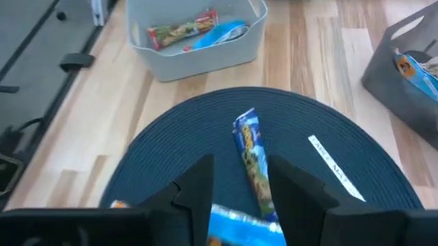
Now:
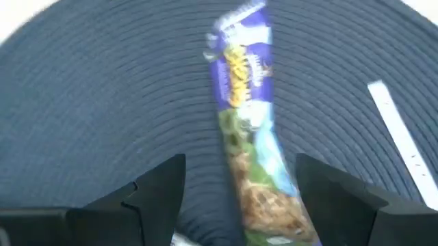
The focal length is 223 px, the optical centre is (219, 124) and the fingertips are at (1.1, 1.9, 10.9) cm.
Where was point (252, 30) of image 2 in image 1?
[251, 118]
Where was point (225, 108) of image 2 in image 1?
[243, 150]
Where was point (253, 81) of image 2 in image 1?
[254, 138]
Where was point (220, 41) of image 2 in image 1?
[237, 124]
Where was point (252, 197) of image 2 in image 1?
[259, 185]
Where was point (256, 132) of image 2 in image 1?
[258, 158]
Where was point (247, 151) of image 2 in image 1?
[254, 166]
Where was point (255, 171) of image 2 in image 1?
[259, 174]
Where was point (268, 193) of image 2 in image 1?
[266, 183]
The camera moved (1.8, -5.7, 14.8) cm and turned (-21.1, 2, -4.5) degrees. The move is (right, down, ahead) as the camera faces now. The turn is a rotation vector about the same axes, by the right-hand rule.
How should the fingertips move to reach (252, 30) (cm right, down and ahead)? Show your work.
In image 1: (251, 118)
Lens distortion: small
Corrected for the turn = (251, 118) rotated by (21.1, -2, 4.5) degrees = (249, 34)
Parallax in y = 34 − 30 = 4 px, too small to triangulate
Depth by eye ≈ 12.0 cm
Right of the camera = (x − centre x) × depth / focal length = (252 − 219) × 12.0 / 223 = 1.8 cm
Down from the camera = (y − centre y) × depth / focal length = (30 − 124) × 12.0 / 223 = -5.1 cm
Offset = (right, down, depth) − fingertips = (1.8, -5.1, 12.0) − (1.1, 1.9, 10.9) = (0.7, -7.0, 1.1) cm
Between the fingers? no
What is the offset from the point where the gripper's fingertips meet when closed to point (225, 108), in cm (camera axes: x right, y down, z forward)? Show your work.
In image 1: (243, 150)
Lens distortion: small
Corrected for the turn = (243, 150) rotated by (21.1, -2, 4.5) degrees = (237, 68)
Parallax in y = 68 − 108 = -40 px
Pixels from centre = 68 − 124 = -56 px
Depth = (focal length × move down − pixels from centre × move ahead) / parallax = (223 × (-5.7) − (-56) × 14.8) / (-40) = (-1271.1 − (-828.8)) / (-40) = -442.3 / (-40) = 11.1 cm
Right of the camera = (x − centre x) × depth / focal length = (225 − 219) × 11.1 / 223 = 0.3 cm
Down from the camera = (y − centre y) × depth / focal length = (108 − 124) × 11.1 / 223 = -0.8 cm
Offset = (right, down, depth) − fingertips = (0.3, -0.8, 11.1) − (1.1, 1.9, 10.9) = (-0.8, -2.7, 0.2) cm
Between the fingers? no
